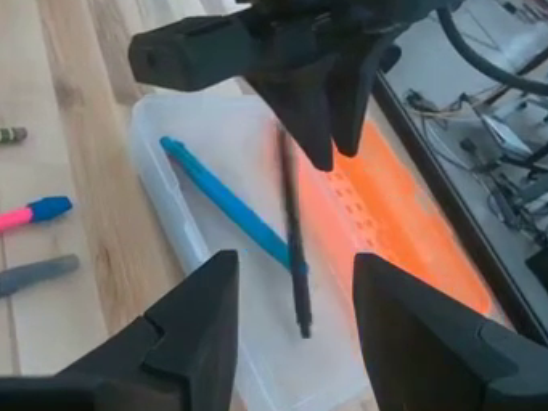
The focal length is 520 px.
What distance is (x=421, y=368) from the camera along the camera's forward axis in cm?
7.7

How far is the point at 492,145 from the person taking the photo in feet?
10.970

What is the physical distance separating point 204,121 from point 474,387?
0.334 m

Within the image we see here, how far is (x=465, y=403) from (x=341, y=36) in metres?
0.214

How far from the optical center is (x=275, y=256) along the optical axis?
1.146 feet

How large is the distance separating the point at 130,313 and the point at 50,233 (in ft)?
0.200

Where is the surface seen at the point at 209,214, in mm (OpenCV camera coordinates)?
(-44, 6, 352)

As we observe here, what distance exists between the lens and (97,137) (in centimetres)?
33.4

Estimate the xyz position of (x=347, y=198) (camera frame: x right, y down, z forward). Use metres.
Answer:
(0.065, -0.007, 0.469)

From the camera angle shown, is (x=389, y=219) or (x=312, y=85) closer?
(x=312, y=85)

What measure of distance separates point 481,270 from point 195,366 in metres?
0.530

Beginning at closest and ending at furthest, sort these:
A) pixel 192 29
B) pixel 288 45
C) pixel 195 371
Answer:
pixel 195 371, pixel 192 29, pixel 288 45

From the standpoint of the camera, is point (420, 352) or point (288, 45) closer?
point (420, 352)

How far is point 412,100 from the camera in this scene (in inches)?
126.65

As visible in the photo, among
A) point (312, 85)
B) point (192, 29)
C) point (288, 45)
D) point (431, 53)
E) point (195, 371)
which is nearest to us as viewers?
point (195, 371)

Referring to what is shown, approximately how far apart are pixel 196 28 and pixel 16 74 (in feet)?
0.582

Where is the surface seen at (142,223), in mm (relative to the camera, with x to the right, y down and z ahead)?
(-81, 11, 316)

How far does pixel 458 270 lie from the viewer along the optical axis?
0.465m

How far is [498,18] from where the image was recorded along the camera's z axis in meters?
4.452

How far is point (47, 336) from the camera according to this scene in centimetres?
24.4

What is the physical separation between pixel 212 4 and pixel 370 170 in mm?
238

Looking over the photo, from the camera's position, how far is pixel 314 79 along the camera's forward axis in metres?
0.249

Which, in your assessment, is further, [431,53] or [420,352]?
[431,53]
